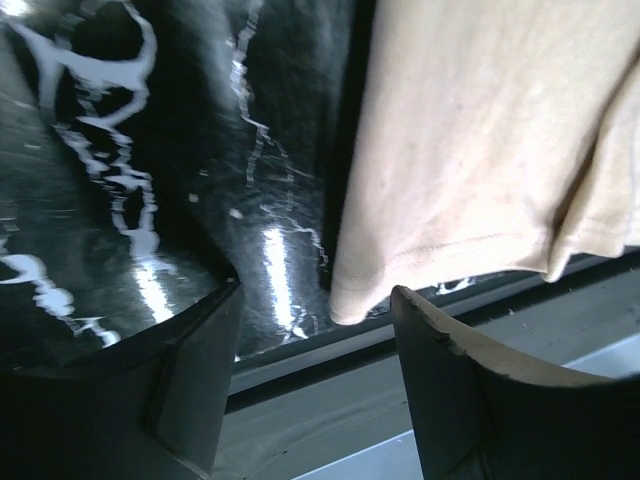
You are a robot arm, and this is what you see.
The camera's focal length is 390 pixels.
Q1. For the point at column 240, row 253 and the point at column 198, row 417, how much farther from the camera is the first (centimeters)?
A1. 4.3

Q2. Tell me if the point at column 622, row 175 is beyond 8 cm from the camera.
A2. yes

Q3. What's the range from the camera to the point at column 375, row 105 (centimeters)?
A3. 11.5

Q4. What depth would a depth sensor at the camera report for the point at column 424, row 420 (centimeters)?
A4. 10.4

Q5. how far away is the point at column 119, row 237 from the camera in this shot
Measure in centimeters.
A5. 11.9

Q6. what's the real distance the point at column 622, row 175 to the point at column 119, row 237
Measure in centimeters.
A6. 22.1

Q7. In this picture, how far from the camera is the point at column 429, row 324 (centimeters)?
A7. 10.2

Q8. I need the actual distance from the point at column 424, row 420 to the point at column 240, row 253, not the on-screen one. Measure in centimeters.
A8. 8.0

